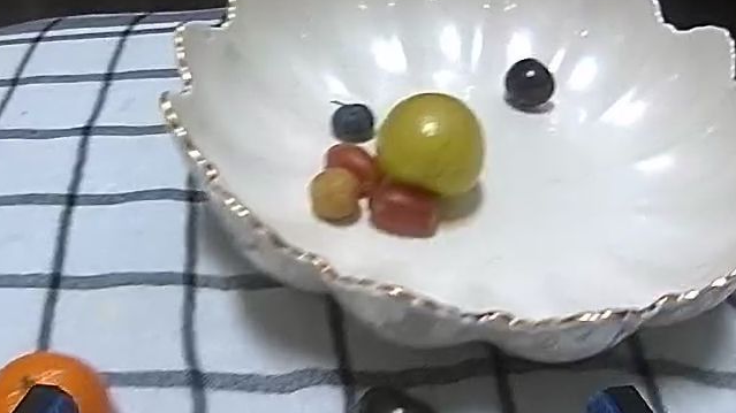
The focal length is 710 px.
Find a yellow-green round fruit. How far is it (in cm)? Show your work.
Position in the image: (432, 148)
Edge pixels: (381, 124), (482, 157)
Size in pixels = √((482 − 381)² + (157 − 124)²) = 106 px
True size ≈ 4.6 cm
Depth = focal length × true size ÷ size in pixels = 710 × 4.6 ÷ 106 = 30.8 cm
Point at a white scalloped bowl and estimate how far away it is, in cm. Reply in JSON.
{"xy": [624, 211], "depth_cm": 32.0}
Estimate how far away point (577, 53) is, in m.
0.383
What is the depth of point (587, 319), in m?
0.193
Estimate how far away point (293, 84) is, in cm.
37.1
